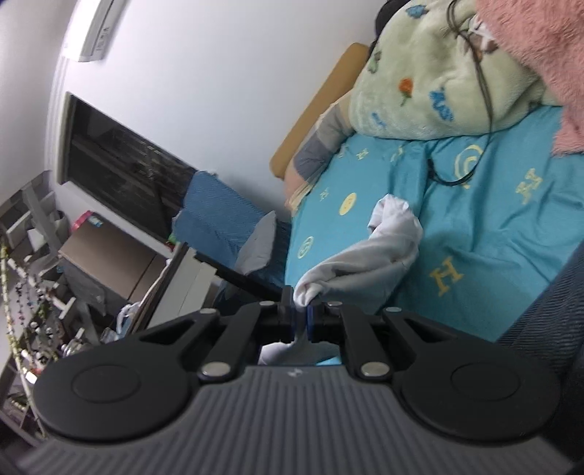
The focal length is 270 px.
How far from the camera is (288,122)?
141.4cm

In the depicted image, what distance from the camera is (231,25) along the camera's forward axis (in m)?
1.10

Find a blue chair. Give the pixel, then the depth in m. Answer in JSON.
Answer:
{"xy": [218, 223], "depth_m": 1.652}

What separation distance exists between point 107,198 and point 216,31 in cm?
172.8

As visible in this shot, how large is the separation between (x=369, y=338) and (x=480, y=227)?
0.32 meters

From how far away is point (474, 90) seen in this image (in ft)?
1.01

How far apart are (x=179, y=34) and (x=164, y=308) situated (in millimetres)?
1415

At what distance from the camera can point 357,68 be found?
3.625ft

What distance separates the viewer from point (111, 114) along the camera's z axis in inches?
56.43

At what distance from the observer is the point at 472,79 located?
0.30 m

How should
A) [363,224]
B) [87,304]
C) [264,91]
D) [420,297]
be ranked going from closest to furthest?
[420,297]
[363,224]
[264,91]
[87,304]

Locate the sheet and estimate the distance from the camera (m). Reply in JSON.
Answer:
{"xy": [492, 227], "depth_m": 0.280}

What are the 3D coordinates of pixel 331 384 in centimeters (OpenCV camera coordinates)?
(0.8, 3.4, 5.2)

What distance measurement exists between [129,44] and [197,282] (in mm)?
1494

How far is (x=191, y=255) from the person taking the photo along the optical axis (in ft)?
3.74

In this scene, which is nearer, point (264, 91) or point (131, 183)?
point (264, 91)

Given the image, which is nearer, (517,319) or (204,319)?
(204,319)

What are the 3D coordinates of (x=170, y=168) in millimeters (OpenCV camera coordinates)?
(-915, -425, 1787)

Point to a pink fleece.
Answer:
(529,54)

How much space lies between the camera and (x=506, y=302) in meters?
0.21

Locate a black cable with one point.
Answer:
(453, 182)
